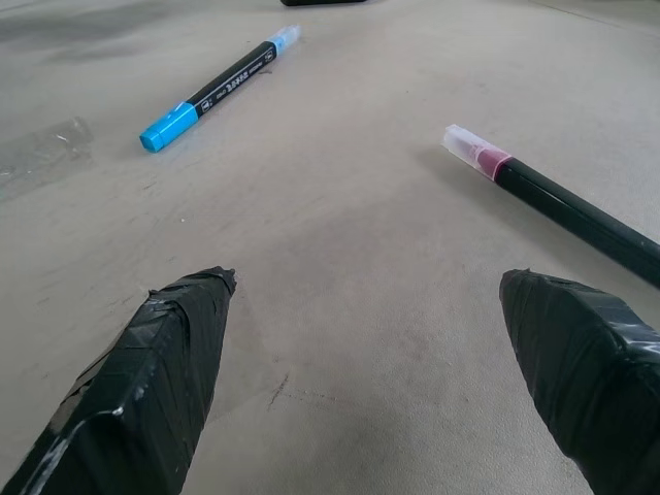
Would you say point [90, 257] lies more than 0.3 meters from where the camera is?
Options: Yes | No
No
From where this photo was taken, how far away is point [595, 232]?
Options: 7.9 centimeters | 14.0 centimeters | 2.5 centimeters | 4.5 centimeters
14.0 centimeters
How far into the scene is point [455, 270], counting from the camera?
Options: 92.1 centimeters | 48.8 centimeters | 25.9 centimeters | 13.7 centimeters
13.7 centimeters
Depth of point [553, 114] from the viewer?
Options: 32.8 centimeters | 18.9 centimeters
18.9 centimeters
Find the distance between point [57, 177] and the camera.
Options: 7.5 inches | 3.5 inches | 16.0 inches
7.5 inches
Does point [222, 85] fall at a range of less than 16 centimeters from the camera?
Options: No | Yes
No
